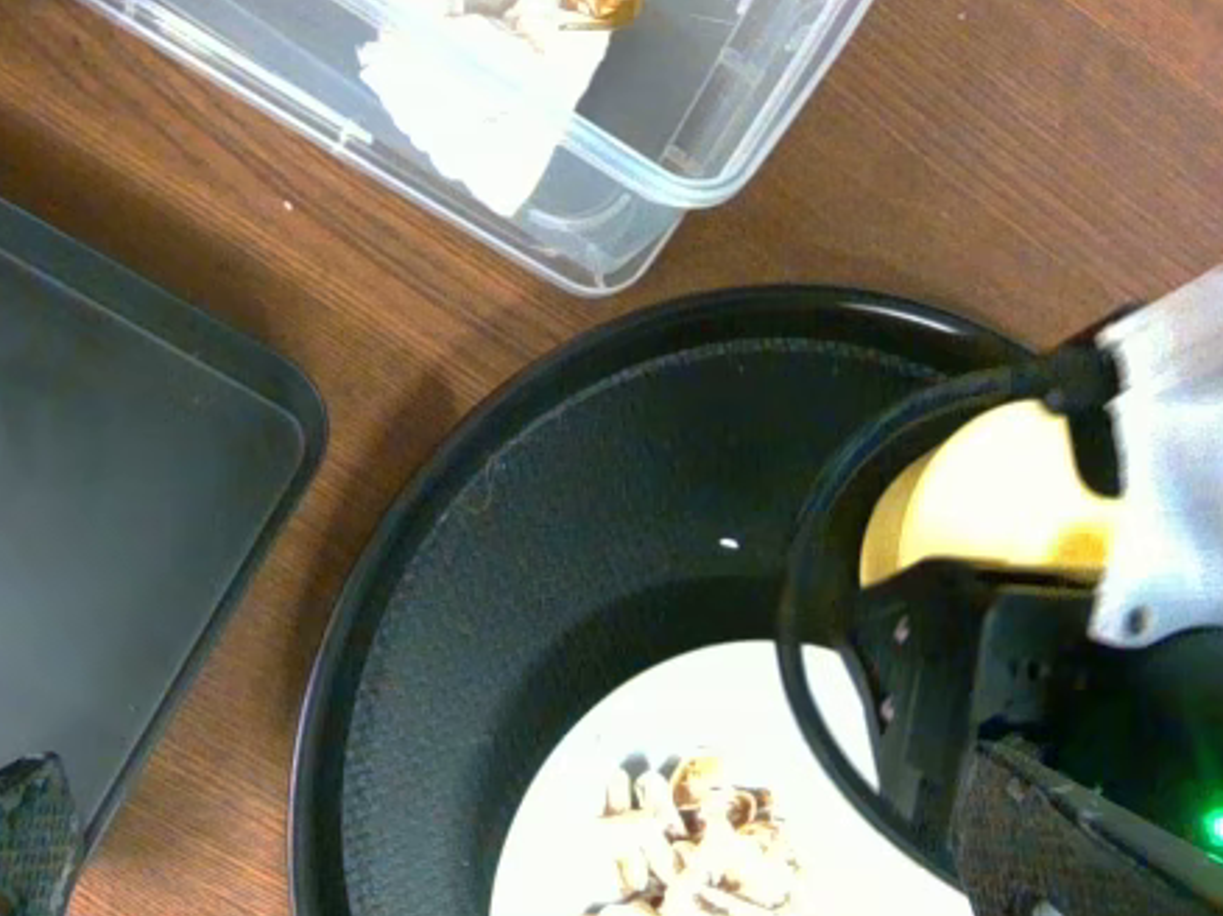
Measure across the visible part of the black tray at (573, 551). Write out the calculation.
Real size ≈ 27.7 cm
Opposite edges: (296, 905), (821, 289)
Size in pixels = √((821 - 296)² + (905 - 289)²) = 809 px
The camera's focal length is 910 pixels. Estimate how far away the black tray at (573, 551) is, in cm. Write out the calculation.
Distance from the camera = focal length · real size / size in pixels = 910 · 27.7 / 809 = 31.2 cm
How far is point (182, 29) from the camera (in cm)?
31.6
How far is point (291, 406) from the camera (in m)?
0.308
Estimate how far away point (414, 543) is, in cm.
30.9
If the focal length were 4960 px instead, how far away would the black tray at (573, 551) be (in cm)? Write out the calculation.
Distance from the camera = focal length · real size / size in pixels = 4960 · 27.7 / 809 = 169.8 cm
